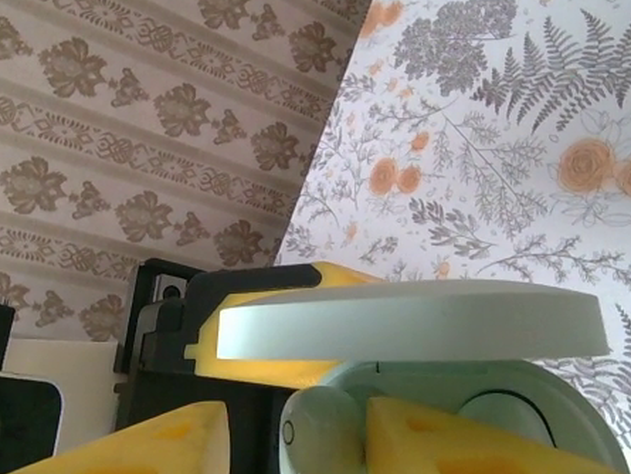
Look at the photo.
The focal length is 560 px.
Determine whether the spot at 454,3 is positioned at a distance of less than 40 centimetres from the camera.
nope
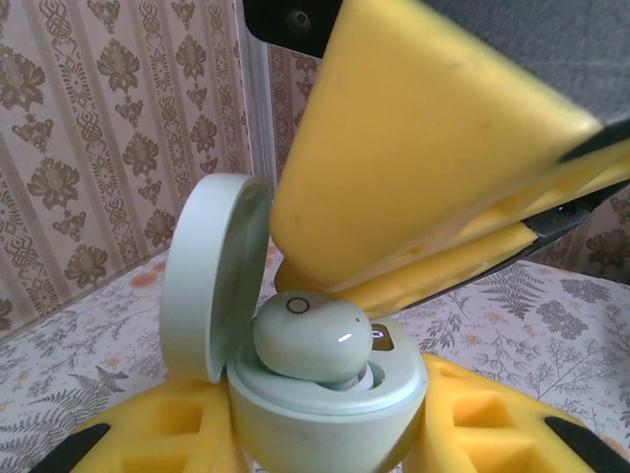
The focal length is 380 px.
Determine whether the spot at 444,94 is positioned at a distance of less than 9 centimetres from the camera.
yep
